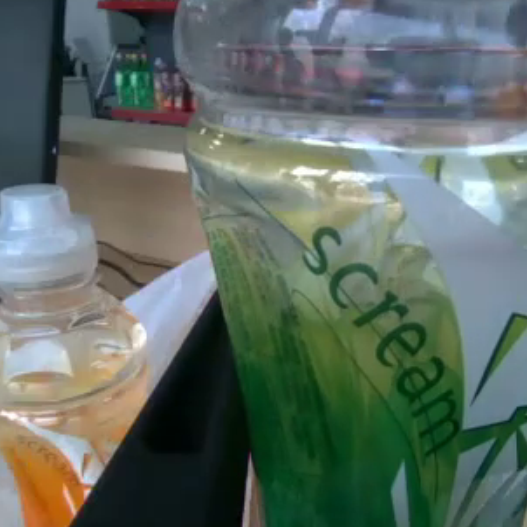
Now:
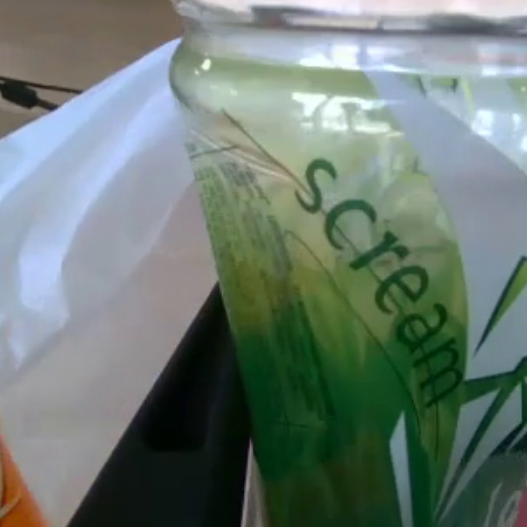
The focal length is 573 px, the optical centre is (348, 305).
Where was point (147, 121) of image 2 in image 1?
[169, 301]
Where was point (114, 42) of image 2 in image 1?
[113, 188]
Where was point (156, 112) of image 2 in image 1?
[173, 296]
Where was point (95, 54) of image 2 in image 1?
[98, 195]
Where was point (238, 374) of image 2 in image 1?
on the gripper
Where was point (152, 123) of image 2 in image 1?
[172, 302]
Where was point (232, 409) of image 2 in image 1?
on the gripper
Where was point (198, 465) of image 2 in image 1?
on the gripper
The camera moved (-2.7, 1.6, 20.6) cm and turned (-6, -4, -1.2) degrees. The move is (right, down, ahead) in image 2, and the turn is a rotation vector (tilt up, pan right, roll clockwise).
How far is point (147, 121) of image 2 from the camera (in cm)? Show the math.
In image 1: (169, 301)
Lens distortion: small
With the camera's turn undone = (169, 301) rotated by (6, 4, 1.2) degrees = (212, 238)
Shift in y = 238 - 121 = 117 px
Pixels from centre = 238 - 305 = -67 px
Depth = (focal length * move down - pixels from centre * move ahead) / shift = (573 * 1.6 - (-67) * 20.6) / 117 = (916.8 - (-1380.2)) / 117 = 2297 / 117 = 19.6 cm
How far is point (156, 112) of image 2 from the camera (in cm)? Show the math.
In image 1: (173, 296)
Lens distortion: small
With the camera's turn undone = (173, 296) rotated by (6, 4, 1.2) degrees = (216, 233)
Shift in y = 233 - 112 = 121 px
Pixels from centre = 233 - 305 = -72 px
Depth = (focal length * move down - pixels from centre * move ahead) / shift = (573 * 1.6 - (-72) * 20.6) / 121 = (916.8 - (-1483.2)) / 121 = 2400 / 121 = 19.8 cm
